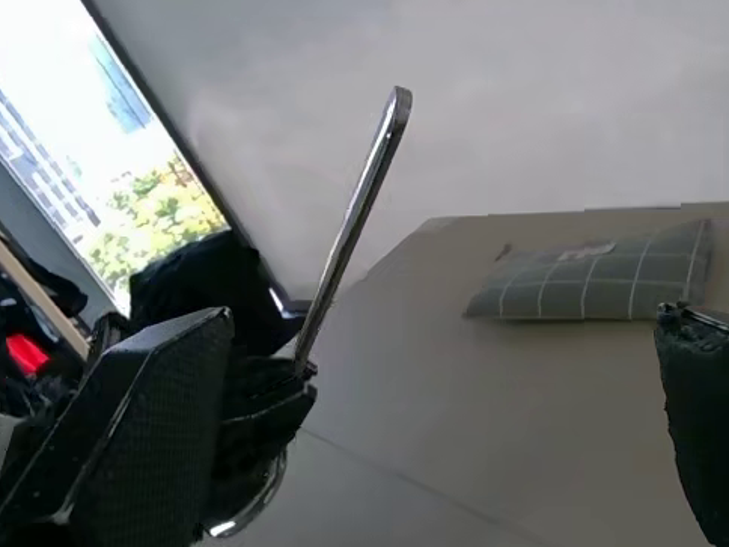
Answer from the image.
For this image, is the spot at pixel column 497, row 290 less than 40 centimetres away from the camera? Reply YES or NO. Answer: NO
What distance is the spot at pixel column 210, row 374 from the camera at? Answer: Looks like 9.3 centimetres.
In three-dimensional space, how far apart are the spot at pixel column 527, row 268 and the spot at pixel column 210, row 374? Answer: About 50.8 centimetres apart.
